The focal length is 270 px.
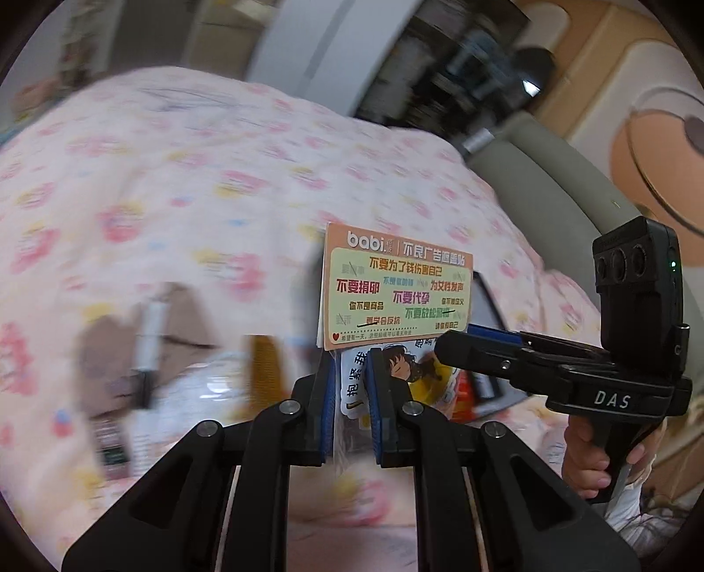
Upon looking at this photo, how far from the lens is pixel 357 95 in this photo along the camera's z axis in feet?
4.918

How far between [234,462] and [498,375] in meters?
0.122

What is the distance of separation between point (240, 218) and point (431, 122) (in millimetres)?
1958

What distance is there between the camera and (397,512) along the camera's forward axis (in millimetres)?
217

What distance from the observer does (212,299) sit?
291mm

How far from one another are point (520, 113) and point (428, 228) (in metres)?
1.176

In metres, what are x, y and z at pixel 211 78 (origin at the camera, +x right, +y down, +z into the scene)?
(-0.523, -0.787, 0.690)

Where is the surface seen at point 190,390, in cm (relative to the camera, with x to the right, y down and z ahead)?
(-16.1, 10.4, 22.5)

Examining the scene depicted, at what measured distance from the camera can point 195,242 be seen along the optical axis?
32.8 centimetres

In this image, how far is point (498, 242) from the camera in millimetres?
726

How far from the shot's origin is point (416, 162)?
38.18 inches

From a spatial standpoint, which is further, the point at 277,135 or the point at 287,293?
the point at 277,135

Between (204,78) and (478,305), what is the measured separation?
115.3 centimetres

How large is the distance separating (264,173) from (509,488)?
571 mm

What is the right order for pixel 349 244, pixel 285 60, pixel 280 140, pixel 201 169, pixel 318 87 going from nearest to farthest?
pixel 349 244
pixel 201 169
pixel 280 140
pixel 285 60
pixel 318 87

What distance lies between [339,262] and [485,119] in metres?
2.346

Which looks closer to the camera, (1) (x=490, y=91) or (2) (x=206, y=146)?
(2) (x=206, y=146)

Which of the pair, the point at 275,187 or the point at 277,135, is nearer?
the point at 275,187

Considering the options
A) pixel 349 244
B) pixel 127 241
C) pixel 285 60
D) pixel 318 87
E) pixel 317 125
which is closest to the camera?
pixel 349 244

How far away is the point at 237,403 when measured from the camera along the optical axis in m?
0.239

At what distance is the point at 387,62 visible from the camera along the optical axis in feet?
4.389

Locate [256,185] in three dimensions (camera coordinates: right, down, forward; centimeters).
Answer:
(-17.3, -18.8, 45.6)

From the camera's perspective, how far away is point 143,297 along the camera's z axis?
0.244 meters
